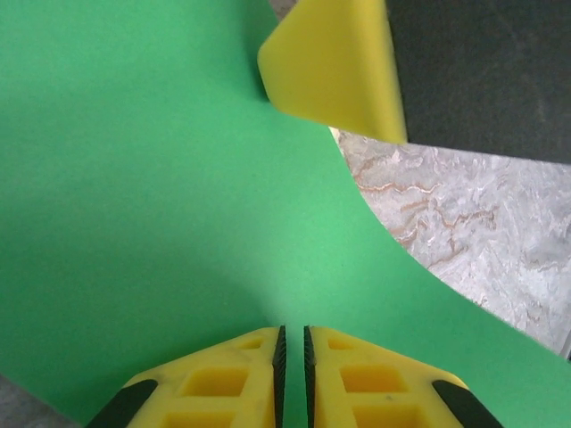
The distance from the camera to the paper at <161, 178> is 3 inches.
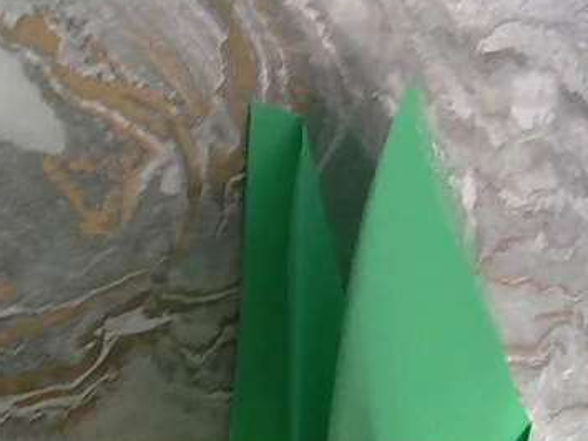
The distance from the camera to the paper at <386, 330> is 5 inches.
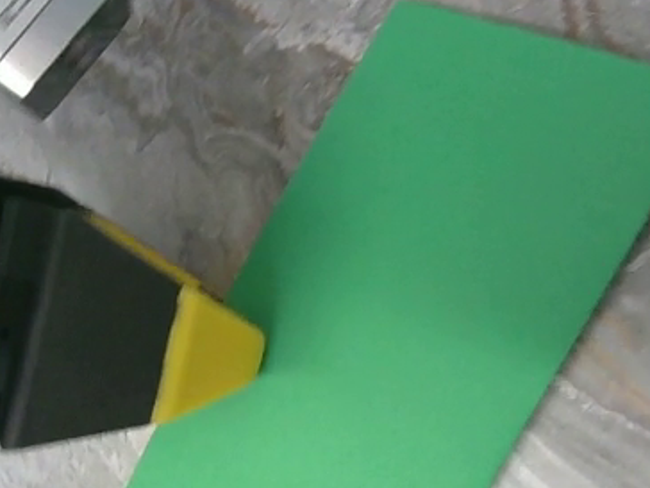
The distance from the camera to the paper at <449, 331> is 7 inches.
